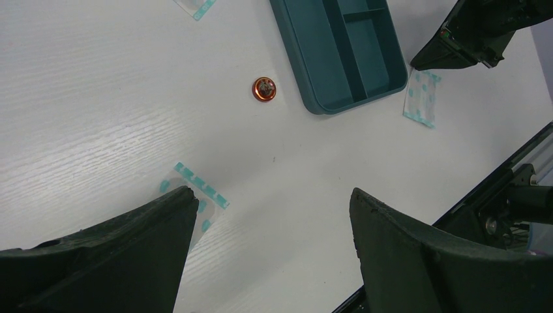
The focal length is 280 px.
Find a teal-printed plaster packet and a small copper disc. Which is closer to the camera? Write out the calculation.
Teal-printed plaster packet: at (419, 107), depth ≈ 41.8 cm
Small copper disc: at (263, 89), depth ≈ 30.2 cm
Comparison: 30.2 < 41.8
Closer: small copper disc
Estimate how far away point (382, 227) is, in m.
0.098
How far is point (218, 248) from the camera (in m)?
0.279
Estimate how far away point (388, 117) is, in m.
0.390
